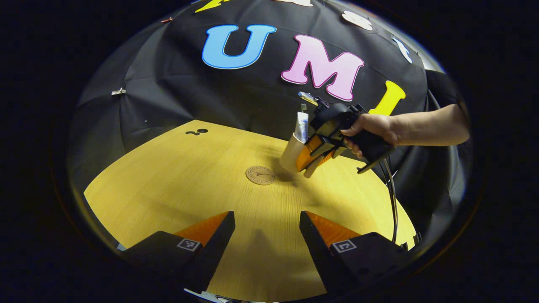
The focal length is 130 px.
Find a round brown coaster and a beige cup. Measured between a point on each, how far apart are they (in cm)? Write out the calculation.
Round brown coaster: at (260, 175), depth ~ 38.1 cm
Beige cup: at (290, 154), depth ~ 33.7 cm
Gap across the image ~ 10.4 cm
Depth gap = 38.1 - 33.7 = 4.4 cm
Distance = sqrt(gap across the image**2 + depth gap**2) = sqrt(10.4**2 + 4.4**2) = 11.3 cm
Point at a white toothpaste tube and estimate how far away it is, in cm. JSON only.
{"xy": [301, 126], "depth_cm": 31.8}
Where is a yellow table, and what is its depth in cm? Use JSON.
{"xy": [189, 181], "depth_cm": 28.1}
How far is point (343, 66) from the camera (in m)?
0.422
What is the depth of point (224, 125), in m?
0.650
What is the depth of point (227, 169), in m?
0.366
